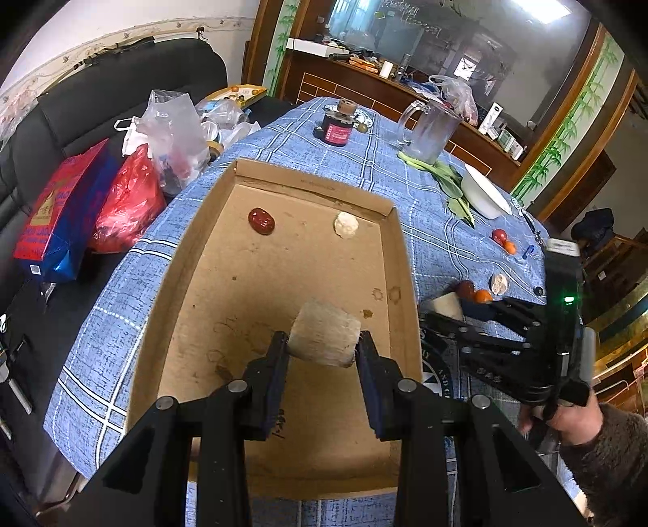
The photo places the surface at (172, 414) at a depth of 58 mm.
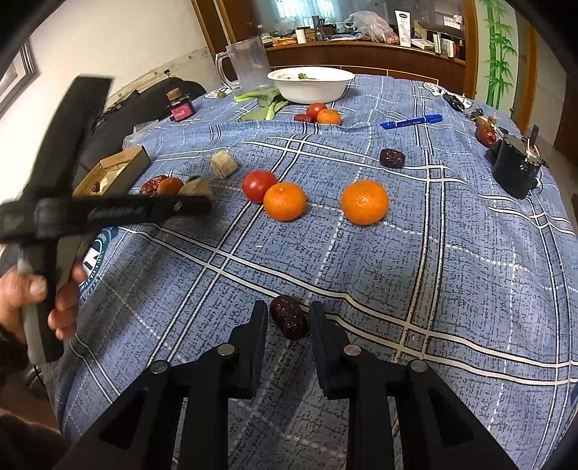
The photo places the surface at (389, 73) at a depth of 576 mm.
